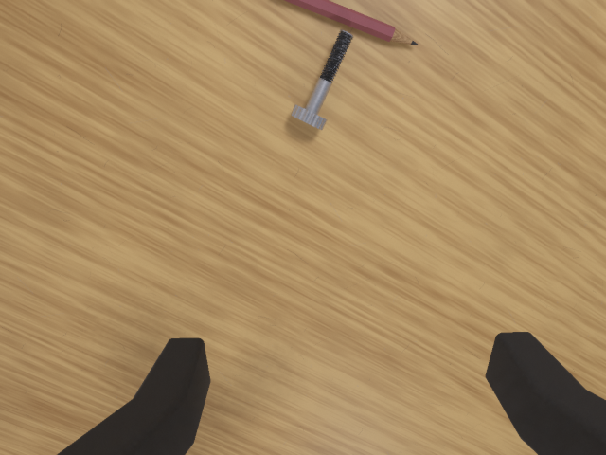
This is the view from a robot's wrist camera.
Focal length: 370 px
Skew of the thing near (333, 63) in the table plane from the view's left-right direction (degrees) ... 65
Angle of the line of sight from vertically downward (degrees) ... 18
